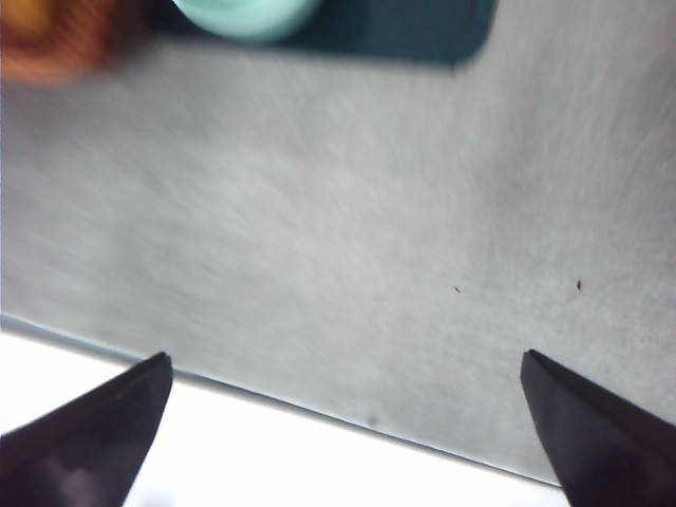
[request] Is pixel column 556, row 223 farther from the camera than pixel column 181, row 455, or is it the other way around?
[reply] Pixel column 181, row 455
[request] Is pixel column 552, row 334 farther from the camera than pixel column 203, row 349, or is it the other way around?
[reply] Pixel column 203, row 349
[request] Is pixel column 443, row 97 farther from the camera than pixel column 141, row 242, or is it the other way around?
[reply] Pixel column 141, row 242
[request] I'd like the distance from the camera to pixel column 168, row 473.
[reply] 36.6cm
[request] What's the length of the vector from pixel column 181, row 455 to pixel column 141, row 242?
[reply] 16.7cm
